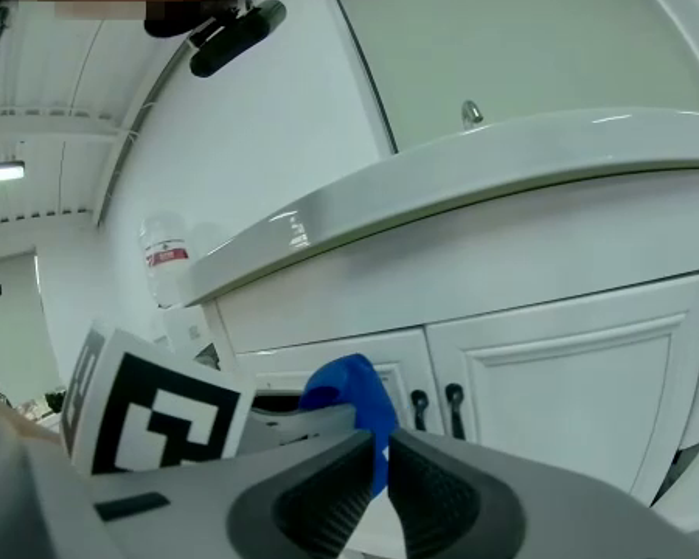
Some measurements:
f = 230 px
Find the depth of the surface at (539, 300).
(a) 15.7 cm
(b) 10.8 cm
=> (a)
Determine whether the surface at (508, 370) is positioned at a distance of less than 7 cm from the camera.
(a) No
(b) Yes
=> (a)
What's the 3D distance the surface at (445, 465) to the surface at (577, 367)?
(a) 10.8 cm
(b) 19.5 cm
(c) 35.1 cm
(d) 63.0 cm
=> (b)
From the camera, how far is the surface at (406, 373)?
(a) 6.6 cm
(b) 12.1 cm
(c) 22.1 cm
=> (c)
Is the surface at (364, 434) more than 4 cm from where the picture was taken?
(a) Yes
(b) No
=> (a)
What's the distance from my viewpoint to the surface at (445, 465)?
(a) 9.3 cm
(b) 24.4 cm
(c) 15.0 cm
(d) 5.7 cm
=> (d)
